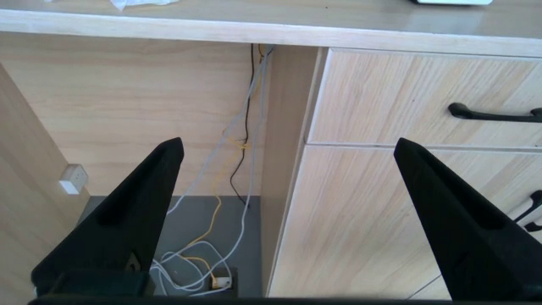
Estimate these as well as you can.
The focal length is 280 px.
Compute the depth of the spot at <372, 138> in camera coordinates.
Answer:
approx. 15.0 inches
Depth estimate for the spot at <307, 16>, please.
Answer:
approx. 10.3 inches
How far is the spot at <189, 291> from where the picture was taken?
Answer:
approx. 39.5 inches
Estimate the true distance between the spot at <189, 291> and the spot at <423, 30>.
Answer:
approx. 41.1 inches
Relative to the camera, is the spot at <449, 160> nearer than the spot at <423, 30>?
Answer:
nope
